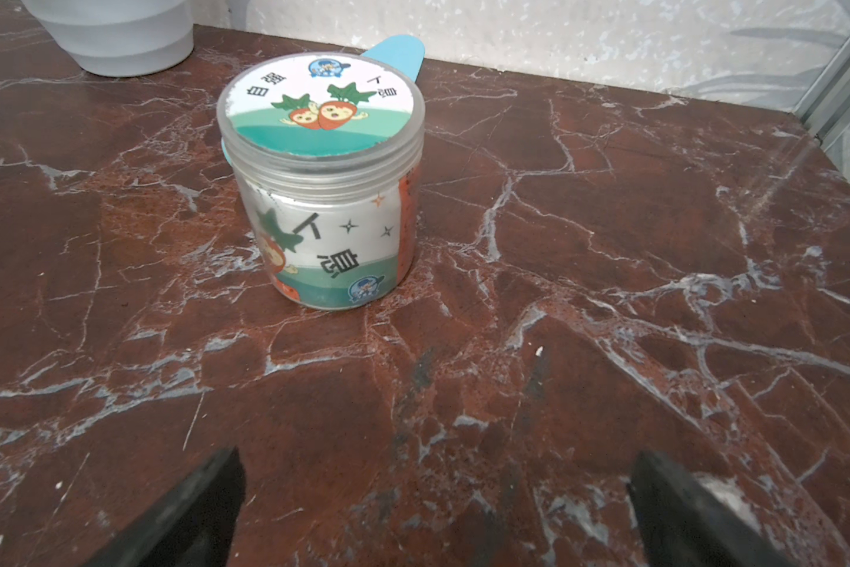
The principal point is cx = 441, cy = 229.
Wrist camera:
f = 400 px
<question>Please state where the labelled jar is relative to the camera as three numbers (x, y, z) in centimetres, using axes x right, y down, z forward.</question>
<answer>[-4.1, -1.7, 14.7]</answer>
